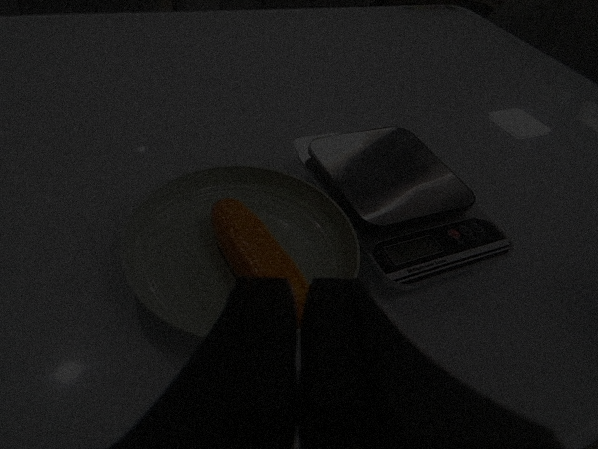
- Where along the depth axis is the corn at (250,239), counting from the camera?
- 36.6 centimetres
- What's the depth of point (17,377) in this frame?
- 31.0 centimetres
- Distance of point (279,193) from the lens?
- 46.3 centimetres
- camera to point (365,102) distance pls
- 66.0 centimetres
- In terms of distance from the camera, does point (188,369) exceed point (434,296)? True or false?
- false
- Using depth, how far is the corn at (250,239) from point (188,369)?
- 28.7 centimetres
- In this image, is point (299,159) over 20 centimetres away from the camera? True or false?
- true
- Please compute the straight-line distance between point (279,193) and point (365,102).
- 26.4 centimetres
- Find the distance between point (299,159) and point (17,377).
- 31.5 centimetres
